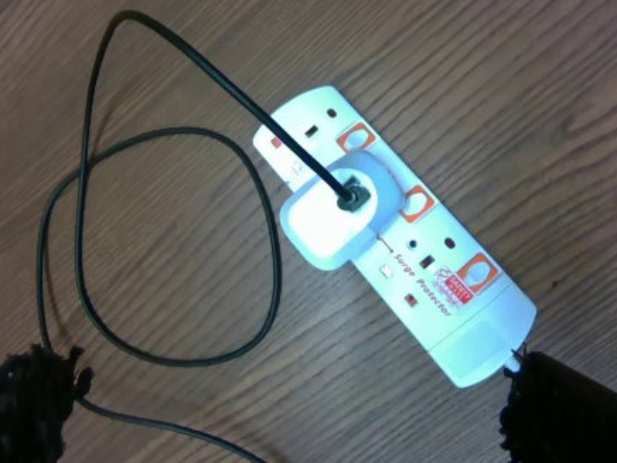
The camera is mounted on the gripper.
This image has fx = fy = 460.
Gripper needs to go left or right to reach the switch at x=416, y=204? Right
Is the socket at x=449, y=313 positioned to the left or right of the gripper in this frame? Right
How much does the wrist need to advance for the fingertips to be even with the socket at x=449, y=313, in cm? Roughly 14.6 cm
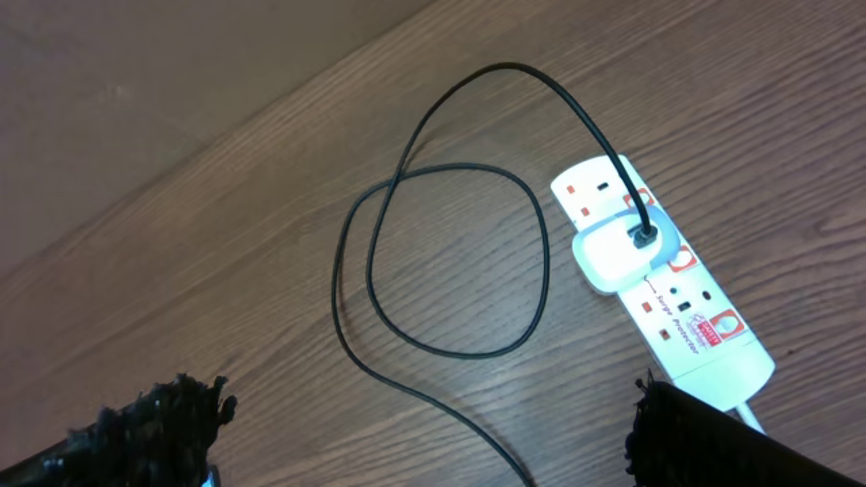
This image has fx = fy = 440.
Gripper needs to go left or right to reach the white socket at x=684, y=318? Right
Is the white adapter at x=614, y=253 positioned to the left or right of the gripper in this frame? Right
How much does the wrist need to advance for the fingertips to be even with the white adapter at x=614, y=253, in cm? Roughly 20.5 cm
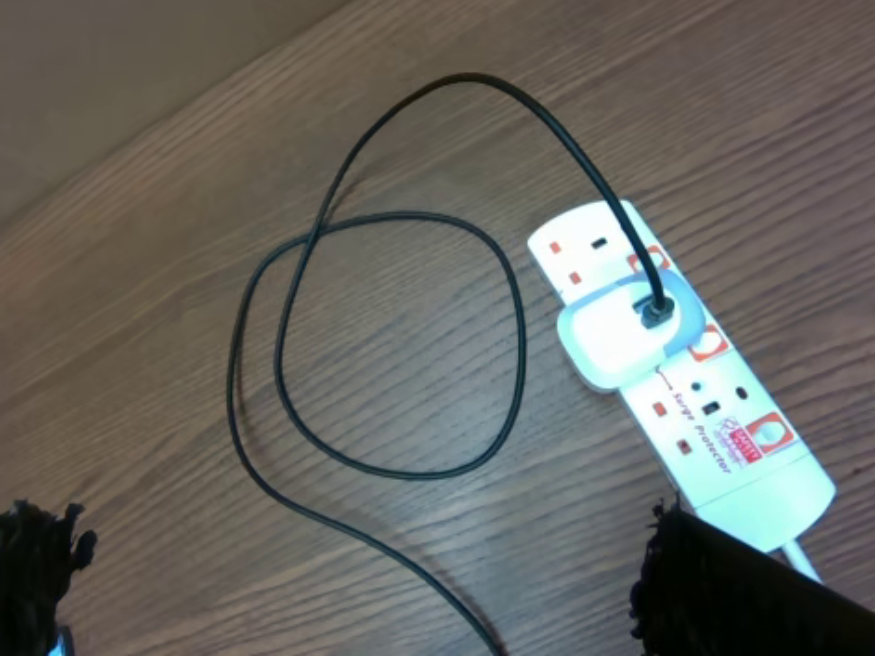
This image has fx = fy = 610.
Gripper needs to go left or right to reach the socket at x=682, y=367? Right
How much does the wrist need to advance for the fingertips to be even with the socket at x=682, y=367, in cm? Roughly 21.3 cm
